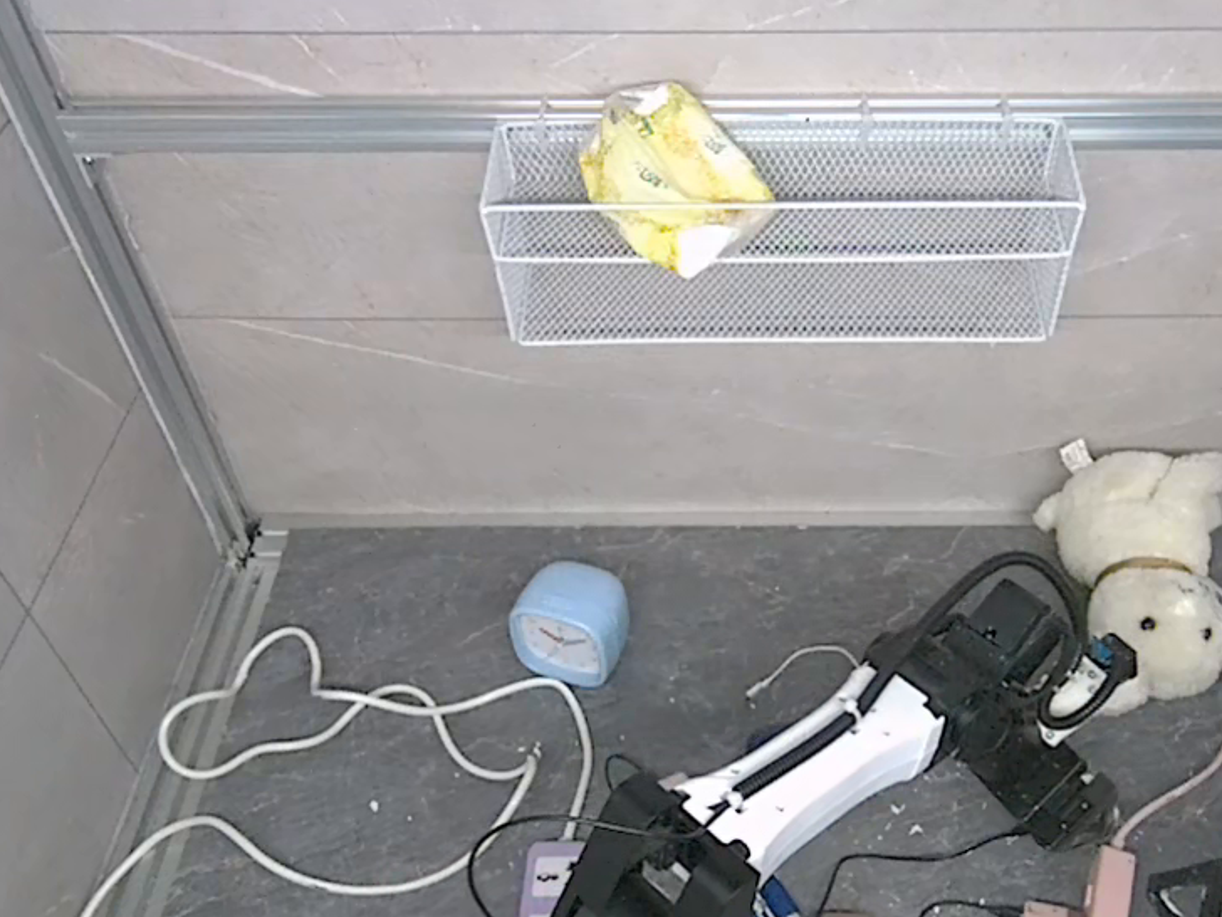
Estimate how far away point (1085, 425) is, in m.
1.190
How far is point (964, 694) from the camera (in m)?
0.755
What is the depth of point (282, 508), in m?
1.258
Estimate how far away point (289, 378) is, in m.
1.144
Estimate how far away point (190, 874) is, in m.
0.992
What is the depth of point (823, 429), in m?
1.174
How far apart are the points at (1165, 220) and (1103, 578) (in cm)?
30.8
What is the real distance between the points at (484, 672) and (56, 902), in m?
0.386
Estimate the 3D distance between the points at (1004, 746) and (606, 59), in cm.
58.4
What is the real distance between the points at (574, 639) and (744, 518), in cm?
26.5
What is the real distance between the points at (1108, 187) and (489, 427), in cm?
59.8
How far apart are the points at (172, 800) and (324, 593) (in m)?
0.237
